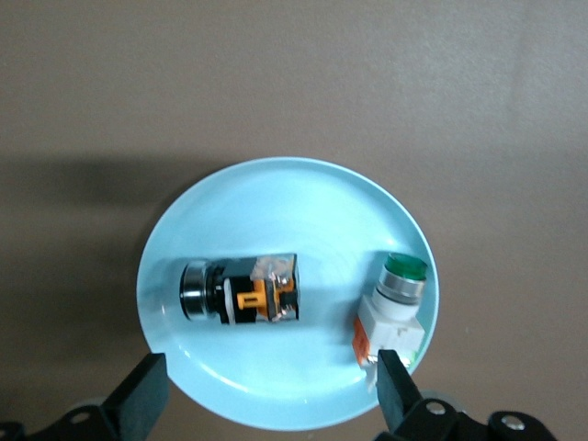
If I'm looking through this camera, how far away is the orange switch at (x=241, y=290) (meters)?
Roughly 0.198 meters
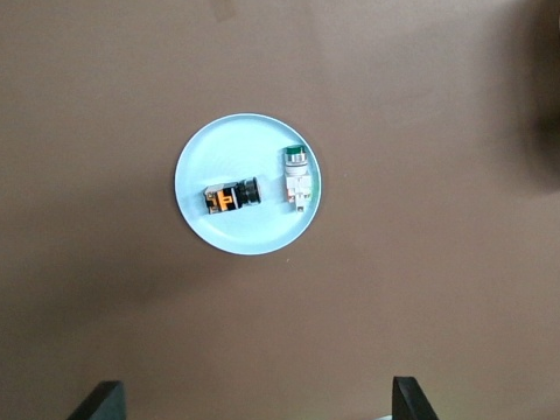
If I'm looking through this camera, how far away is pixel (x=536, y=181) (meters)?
Roughly 0.594 meters
